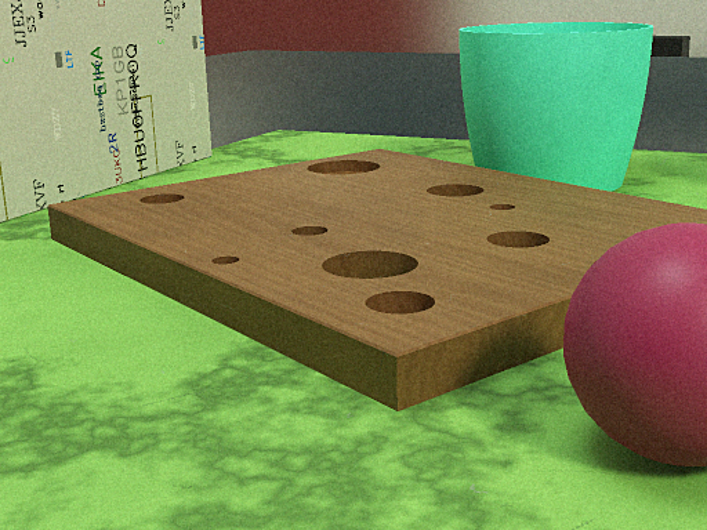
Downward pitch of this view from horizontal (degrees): 17
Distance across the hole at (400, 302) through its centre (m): 0.015
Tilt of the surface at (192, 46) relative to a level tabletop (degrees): 90
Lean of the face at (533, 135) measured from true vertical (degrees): 10
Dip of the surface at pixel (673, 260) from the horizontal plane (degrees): 32
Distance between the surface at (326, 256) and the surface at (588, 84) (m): 0.139
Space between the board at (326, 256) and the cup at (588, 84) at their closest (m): 0.009
